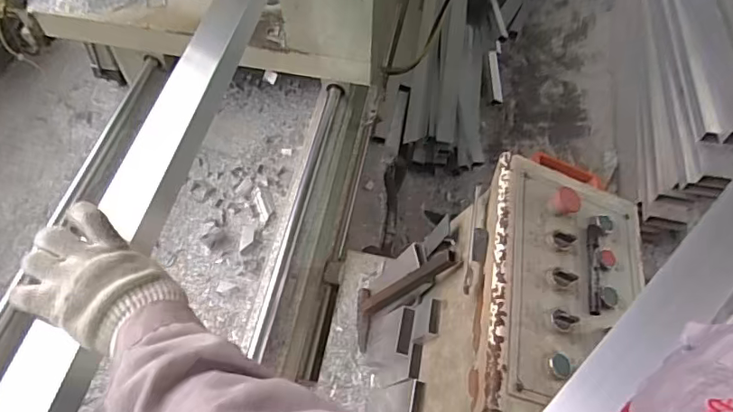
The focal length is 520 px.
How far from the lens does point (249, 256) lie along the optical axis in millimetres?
1077

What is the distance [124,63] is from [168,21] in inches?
17.52

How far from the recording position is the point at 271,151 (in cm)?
122.6

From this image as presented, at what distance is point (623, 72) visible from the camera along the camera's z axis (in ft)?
6.137

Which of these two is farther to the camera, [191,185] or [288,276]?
[191,185]

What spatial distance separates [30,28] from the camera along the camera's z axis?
1193 millimetres

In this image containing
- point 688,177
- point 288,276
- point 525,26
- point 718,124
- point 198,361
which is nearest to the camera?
point 198,361

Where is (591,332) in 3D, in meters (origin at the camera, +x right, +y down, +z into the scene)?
(0.276, 0.155, 0.631)

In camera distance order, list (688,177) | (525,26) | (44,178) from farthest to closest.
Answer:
(525,26)
(44,178)
(688,177)

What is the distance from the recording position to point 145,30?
112.5 centimetres

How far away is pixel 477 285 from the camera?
2.376ft

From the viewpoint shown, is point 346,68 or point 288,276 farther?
point 346,68

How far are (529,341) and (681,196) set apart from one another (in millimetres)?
990

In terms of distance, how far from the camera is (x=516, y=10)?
2082 millimetres

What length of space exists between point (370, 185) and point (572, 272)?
81.0 cm

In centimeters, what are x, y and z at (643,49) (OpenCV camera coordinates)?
(99.7, -56.4, 185.7)

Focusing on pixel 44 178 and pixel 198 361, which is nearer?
pixel 198 361

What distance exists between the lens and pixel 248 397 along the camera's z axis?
0.301m

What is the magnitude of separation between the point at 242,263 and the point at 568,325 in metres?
0.675

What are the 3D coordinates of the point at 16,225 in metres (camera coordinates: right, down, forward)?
(-1.054, 0.058, 1.554)

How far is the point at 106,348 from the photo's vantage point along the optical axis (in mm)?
452

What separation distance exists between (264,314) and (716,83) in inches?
55.73

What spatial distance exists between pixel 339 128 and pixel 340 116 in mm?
37
